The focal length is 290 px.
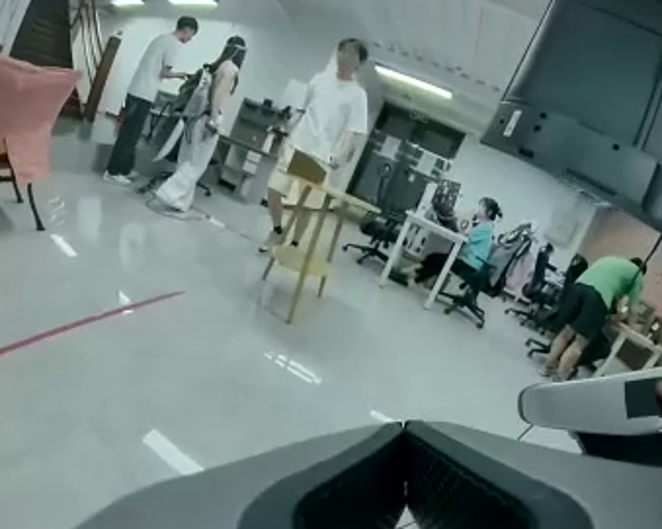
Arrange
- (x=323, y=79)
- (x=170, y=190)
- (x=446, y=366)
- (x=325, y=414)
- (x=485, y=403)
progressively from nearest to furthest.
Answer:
(x=325, y=414)
(x=485, y=403)
(x=446, y=366)
(x=323, y=79)
(x=170, y=190)

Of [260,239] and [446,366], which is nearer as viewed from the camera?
[446,366]

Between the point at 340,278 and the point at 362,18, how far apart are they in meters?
3.51

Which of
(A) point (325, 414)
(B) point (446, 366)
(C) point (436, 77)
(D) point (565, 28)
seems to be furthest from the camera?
(C) point (436, 77)

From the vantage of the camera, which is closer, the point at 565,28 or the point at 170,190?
the point at 565,28

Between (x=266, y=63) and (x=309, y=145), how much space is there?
8.847 ft

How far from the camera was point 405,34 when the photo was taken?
3.31 m

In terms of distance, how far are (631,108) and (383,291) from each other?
2375 millimetres

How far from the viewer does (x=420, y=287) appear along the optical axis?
3.29 m

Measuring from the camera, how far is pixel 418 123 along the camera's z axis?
13.865 ft

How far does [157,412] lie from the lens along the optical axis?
0.80 metres

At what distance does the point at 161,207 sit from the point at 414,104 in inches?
149.94

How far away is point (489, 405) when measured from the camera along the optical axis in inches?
55.86

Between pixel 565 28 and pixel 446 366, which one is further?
pixel 446 366

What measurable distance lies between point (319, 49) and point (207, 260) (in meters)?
3.48

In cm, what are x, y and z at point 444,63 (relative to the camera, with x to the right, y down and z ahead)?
(149.4, -293.7, 358.9)

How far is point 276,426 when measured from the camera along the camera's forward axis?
914 millimetres

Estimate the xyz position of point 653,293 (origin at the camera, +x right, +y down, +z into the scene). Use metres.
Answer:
(3.602, 0.289, 2.114)

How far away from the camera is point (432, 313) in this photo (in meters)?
2.62

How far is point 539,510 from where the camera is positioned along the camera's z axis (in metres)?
0.04

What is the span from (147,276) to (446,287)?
2.94 meters

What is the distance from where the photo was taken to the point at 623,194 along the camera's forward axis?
0.36 meters

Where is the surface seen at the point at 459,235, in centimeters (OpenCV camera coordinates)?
(111.1, -26.9, 239.5)
